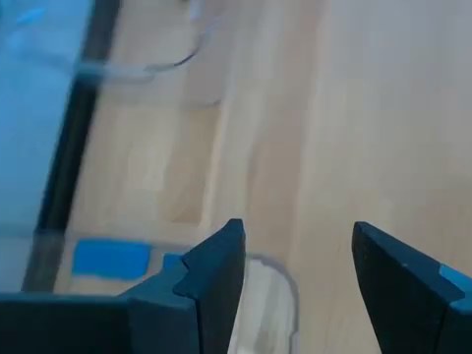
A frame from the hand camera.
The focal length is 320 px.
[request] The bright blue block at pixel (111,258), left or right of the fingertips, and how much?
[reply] 6.5 inches to the left
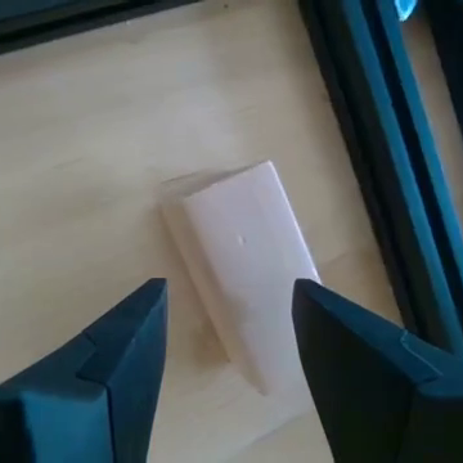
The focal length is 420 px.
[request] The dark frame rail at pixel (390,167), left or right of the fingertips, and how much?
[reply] 2.5 inches to the right
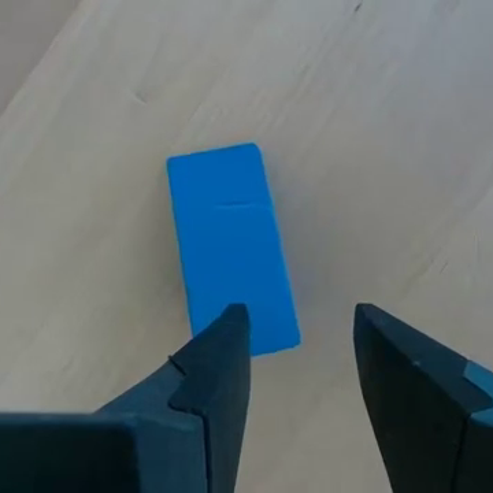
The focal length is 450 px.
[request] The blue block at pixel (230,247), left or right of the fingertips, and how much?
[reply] 0.7 inches to the left
